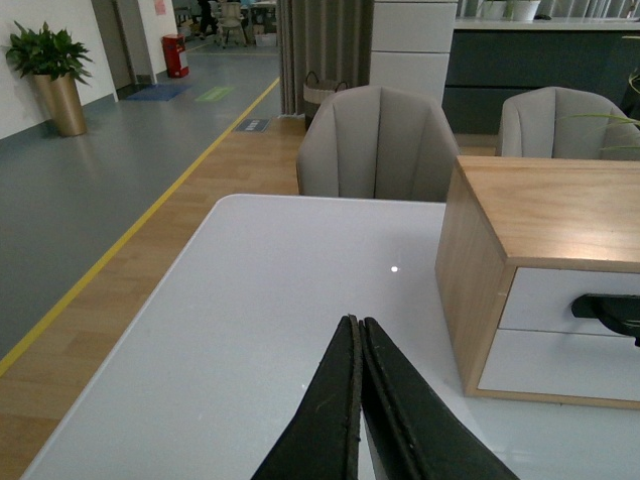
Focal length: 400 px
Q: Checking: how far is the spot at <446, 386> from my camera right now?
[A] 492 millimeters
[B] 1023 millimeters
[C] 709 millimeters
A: [A] 492 millimeters
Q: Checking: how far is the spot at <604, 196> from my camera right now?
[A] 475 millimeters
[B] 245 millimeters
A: [A] 475 millimeters
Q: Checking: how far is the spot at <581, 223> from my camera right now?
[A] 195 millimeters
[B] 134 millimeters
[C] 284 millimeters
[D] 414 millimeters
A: [D] 414 millimeters
